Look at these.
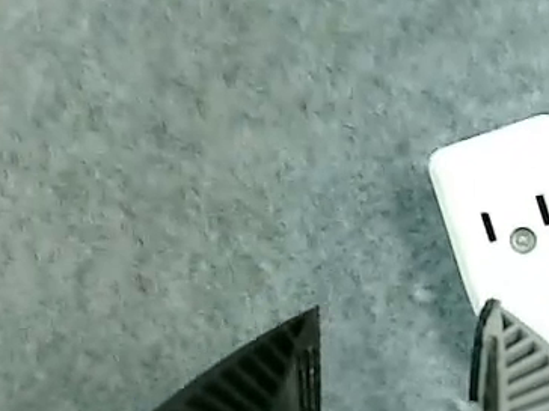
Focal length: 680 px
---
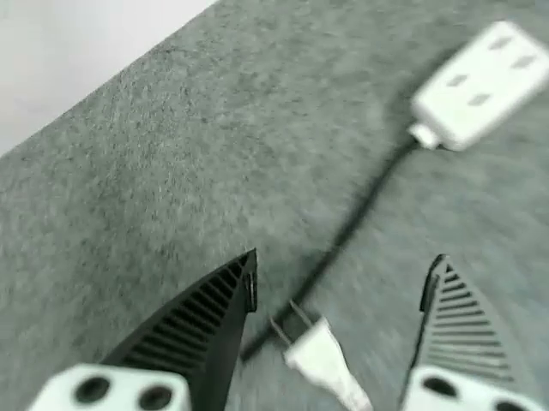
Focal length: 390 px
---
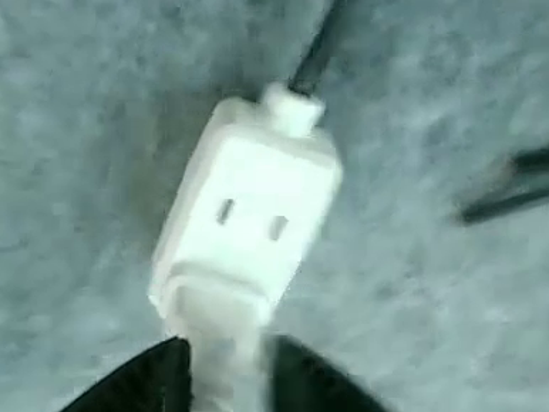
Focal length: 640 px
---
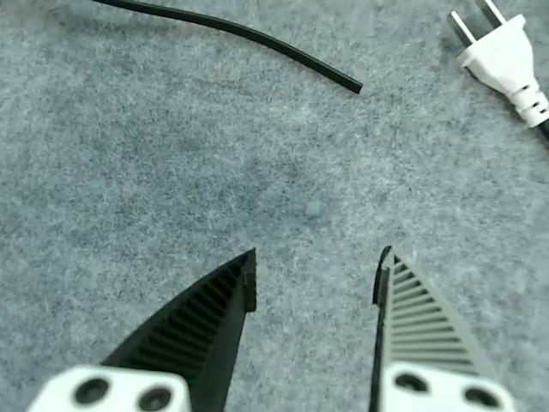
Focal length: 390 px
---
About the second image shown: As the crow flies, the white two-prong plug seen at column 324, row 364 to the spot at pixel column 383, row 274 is 4.5 centimeters.
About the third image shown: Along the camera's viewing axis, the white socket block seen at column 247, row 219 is 12.6 centimeters out.
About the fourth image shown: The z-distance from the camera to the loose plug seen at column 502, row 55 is 14.0 centimeters.
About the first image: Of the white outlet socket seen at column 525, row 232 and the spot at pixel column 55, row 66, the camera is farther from the spot at pixel column 55, row 66.
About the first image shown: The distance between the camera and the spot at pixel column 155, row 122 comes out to 19.4 centimeters.
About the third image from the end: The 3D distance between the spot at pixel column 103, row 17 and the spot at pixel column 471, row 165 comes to 19.8 centimeters.
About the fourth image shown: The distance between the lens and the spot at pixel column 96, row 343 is 16.0 centimeters.
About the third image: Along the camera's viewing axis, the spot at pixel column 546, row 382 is 17.9 centimeters out.
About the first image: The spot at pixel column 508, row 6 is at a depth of 15.8 centimeters.
